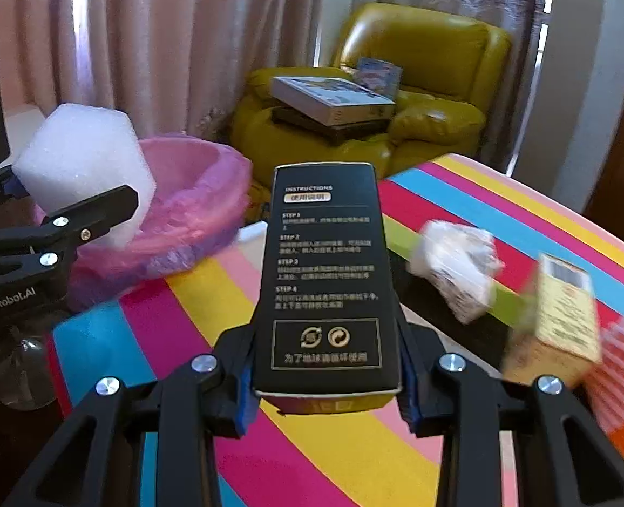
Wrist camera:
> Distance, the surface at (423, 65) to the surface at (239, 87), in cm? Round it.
84 cm.
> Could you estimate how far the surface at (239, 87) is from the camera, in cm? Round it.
134 cm.
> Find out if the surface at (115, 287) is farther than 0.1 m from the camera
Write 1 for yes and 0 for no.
1
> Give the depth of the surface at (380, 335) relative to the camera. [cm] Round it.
8 cm.
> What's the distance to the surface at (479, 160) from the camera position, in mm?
1539 mm.
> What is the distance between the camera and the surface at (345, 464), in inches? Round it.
6 in.
